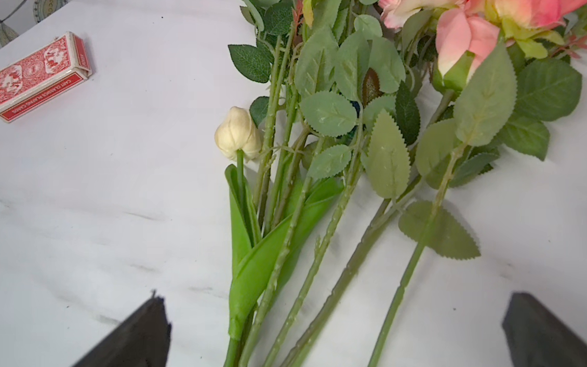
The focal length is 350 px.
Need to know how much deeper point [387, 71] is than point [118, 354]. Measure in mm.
162 millimeters.

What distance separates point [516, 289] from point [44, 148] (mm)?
427 millimeters.

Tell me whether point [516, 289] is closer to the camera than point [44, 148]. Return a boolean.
True

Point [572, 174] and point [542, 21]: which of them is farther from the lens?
Point [572, 174].

